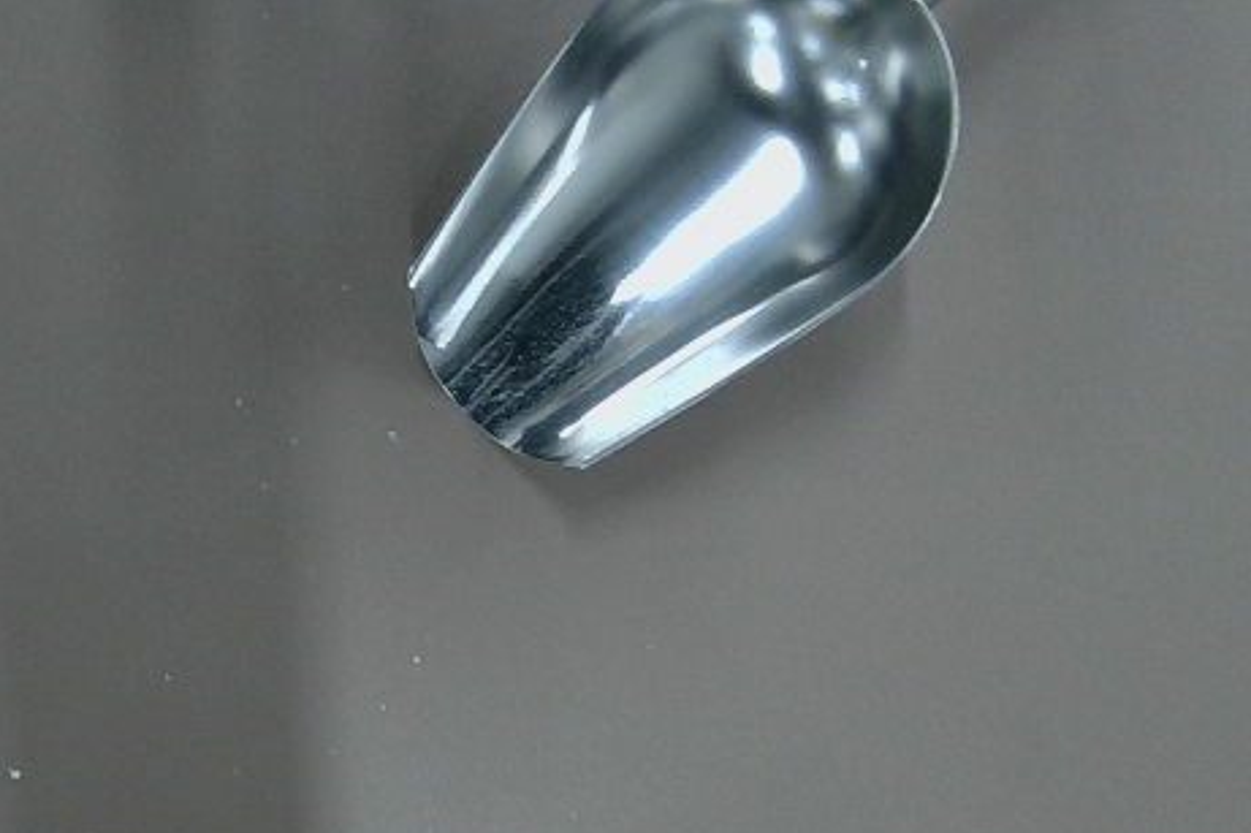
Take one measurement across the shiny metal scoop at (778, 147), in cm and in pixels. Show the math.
Real size ≈ 9.7 cm
Opposite edges: (600, 7), (905, 247)
Size in pixels = √((905 - 600)² + (247 - 7)²) = 388 px
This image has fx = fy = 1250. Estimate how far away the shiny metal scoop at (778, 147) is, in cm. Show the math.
Depth = focal length · real size / size in pixels = 1250 · 9.7 / 388 = 31.2 cm
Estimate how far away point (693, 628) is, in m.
0.35
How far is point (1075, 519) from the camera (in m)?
0.34
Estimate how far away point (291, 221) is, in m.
0.35
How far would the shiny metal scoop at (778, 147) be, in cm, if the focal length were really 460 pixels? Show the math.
Depth = focal length · real size / size in pixels = 460 · 9.7 / 388 = 11.5 cm
